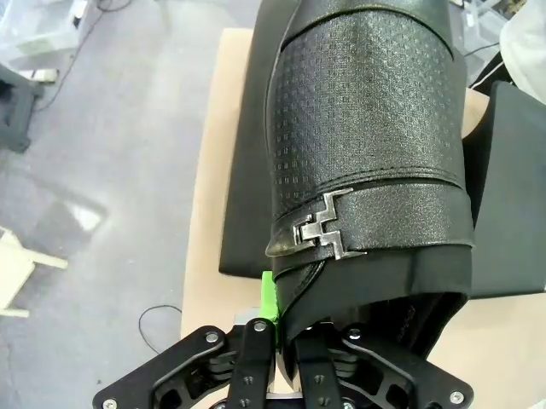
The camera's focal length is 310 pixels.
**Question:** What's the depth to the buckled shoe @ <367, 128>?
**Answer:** 3.7 in

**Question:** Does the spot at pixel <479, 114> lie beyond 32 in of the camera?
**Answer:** no

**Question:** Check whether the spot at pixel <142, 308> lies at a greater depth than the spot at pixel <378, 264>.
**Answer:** yes

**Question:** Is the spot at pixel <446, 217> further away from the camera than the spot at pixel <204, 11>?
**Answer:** no

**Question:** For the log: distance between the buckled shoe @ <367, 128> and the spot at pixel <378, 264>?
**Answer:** 1.7 in

